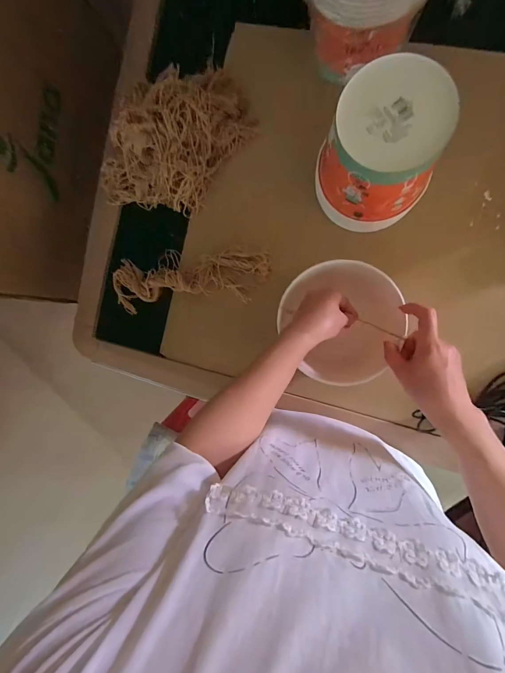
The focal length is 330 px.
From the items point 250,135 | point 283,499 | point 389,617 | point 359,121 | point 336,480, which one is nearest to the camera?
point 389,617

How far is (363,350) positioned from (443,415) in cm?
14.8

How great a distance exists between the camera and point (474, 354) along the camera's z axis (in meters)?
0.539

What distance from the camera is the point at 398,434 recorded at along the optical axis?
0.588 metres

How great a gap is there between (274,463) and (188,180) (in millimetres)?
443

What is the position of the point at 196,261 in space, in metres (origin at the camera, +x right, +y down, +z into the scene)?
(-0.096, -0.130, 0.573)

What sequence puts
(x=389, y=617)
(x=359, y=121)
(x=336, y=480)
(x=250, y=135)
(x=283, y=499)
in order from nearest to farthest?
(x=389, y=617)
(x=283, y=499)
(x=336, y=480)
(x=359, y=121)
(x=250, y=135)

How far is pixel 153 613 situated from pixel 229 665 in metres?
0.049

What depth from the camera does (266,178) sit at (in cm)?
58.6

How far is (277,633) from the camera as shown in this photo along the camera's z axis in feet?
0.633

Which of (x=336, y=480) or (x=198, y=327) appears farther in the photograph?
(x=198, y=327)

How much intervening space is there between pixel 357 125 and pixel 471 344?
0.385 m

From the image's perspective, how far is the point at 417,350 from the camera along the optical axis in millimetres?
376

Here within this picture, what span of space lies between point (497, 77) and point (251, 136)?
1.192ft

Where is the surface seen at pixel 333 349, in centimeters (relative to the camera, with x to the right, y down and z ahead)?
(12.2, 1.9, 49.6)

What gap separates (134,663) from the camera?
170 millimetres

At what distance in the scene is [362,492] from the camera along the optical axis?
31.8cm

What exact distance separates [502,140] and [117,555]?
0.695 meters

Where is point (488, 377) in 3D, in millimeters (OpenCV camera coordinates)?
(377, 65, 530)

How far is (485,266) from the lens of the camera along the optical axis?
53.5 cm

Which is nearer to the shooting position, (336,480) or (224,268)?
(336,480)

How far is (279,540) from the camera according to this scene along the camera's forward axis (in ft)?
0.799

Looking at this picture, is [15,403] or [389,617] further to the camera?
[15,403]
